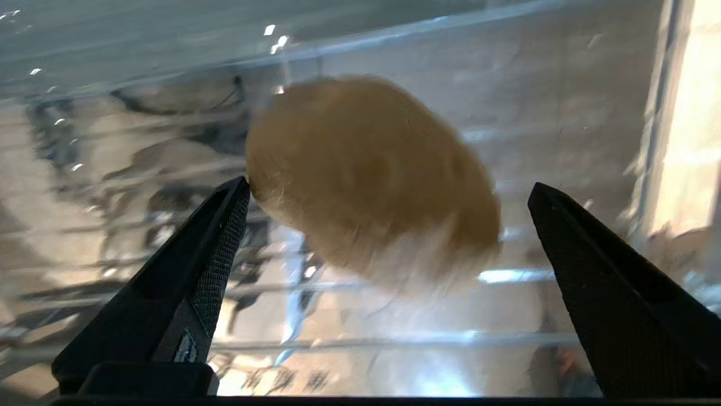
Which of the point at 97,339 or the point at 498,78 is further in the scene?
the point at 498,78

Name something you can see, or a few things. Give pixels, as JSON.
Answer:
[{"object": "bun", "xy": [371, 174]}]

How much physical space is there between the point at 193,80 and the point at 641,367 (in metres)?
0.21

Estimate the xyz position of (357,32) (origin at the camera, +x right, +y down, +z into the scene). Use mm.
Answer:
(-2, -79, 167)

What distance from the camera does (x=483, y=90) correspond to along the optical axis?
0.17 meters

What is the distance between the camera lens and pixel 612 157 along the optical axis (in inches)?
6.66

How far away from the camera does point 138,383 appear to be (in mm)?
55

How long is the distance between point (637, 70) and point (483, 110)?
0.213 feet

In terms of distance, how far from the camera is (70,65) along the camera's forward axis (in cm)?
19.0

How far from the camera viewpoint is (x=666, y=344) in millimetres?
67

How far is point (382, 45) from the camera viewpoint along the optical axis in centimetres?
16.7

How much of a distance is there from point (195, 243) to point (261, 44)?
0.399 ft

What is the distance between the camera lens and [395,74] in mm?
171

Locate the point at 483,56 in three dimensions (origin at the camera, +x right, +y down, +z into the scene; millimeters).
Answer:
(54, -66, 162)

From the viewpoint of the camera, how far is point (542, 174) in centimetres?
17.5

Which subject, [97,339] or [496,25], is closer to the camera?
[97,339]

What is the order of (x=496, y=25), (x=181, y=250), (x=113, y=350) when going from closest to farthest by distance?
(x=113, y=350) → (x=181, y=250) → (x=496, y=25)

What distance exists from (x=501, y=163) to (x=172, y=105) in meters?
0.17
